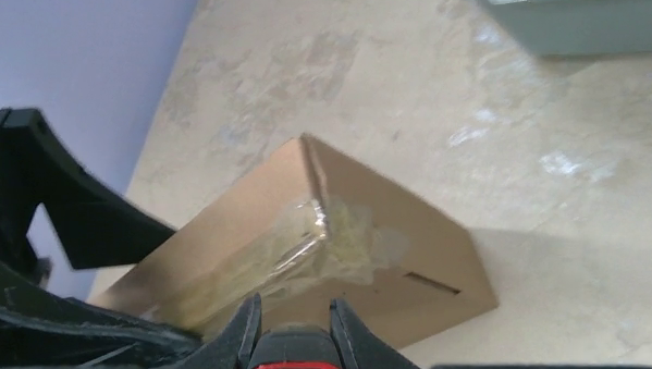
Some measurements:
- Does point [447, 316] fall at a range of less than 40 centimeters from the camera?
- Yes
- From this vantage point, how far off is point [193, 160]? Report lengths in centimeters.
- Approximately 62.5 centimeters.
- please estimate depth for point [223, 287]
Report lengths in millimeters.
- 215 millimeters from the camera.
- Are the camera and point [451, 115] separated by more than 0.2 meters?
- Yes
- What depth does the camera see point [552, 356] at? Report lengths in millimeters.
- 285 millimeters.
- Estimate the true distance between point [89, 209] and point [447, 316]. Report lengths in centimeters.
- About 22.5 centimeters, straight-line.
